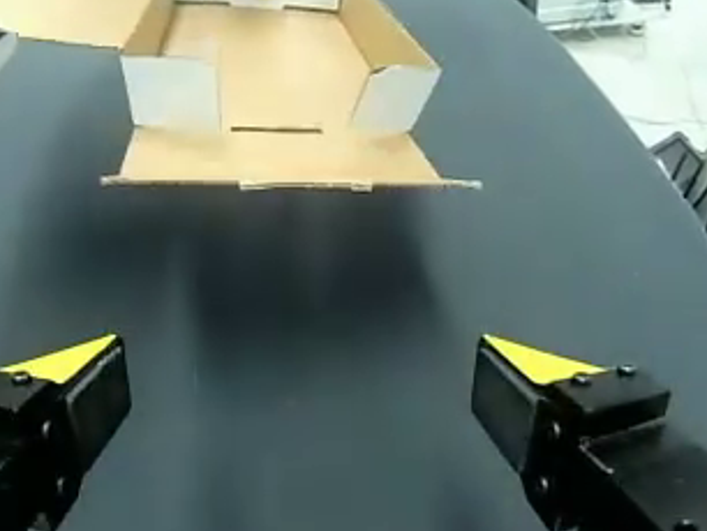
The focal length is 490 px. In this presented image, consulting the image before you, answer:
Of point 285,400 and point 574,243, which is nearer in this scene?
point 285,400

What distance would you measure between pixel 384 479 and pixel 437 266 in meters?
0.124

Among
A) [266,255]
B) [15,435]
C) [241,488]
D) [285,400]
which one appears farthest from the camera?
[266,255]

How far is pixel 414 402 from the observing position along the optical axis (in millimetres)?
238

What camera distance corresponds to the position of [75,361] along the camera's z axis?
0.092 metres

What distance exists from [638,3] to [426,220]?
7.138 ft

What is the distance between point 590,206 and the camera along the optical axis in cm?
29.0

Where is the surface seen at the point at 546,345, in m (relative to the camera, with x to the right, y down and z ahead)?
(0.103, 0.045, 0.244)

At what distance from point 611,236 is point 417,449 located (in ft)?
0.565

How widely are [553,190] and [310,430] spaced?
8.29 inches

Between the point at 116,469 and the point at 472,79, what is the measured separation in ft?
1.251

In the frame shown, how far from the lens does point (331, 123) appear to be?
0.794 feet

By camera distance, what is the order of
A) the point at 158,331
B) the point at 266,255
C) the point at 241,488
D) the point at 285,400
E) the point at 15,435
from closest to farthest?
the point at 15,435 → the point at 241,488 → the point at 285,400 → the point at 158,331 → the point at 266,255

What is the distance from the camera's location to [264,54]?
0.956 feet

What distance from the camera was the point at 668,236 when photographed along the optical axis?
0.267 meters

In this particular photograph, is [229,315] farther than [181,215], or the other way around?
[181,215]

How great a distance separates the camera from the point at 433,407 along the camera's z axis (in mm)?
235

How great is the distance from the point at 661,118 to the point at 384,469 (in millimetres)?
1642

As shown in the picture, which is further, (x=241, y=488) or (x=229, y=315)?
(x=229, y=315)

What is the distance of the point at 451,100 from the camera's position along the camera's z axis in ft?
1.198

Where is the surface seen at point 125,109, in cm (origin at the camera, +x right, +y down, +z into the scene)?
(-22.2, -14.8, 41.9)

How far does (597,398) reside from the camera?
0.250 feet

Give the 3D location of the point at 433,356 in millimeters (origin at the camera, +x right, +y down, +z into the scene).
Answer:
(42, 48, 251)
